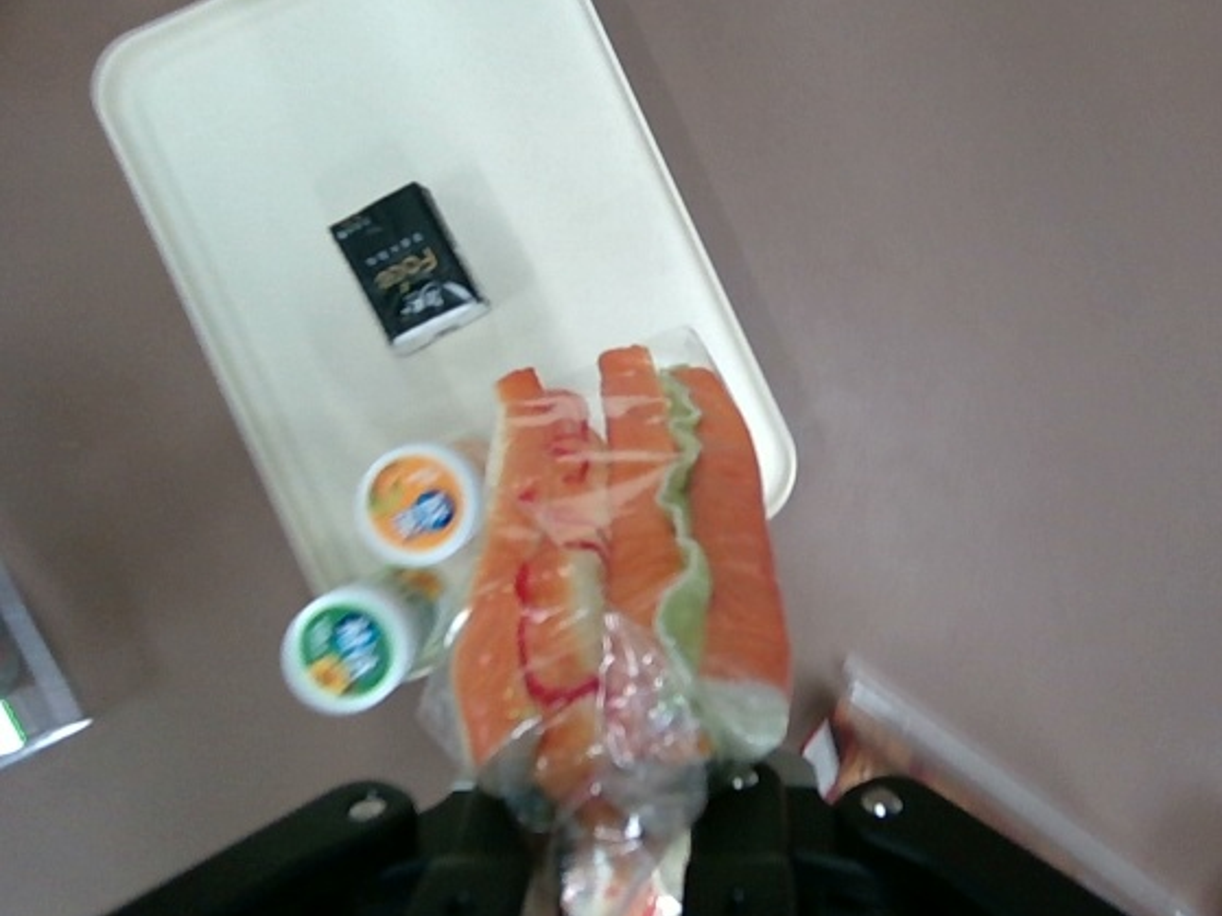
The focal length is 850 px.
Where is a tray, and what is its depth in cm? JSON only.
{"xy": [433, 53], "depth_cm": 45.8}
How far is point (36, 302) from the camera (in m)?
0.456
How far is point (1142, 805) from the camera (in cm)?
46.7
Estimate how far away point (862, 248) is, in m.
0.462
